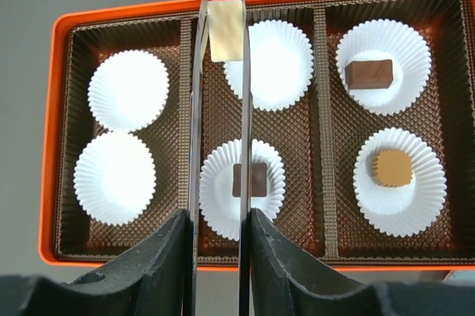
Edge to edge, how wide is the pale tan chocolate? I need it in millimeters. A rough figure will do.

15 millimeters

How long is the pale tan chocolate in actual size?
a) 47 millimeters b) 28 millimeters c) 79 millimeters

b)

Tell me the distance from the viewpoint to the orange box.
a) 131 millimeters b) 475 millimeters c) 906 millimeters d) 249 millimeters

d)

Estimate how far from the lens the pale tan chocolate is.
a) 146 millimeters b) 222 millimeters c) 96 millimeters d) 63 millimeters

a)

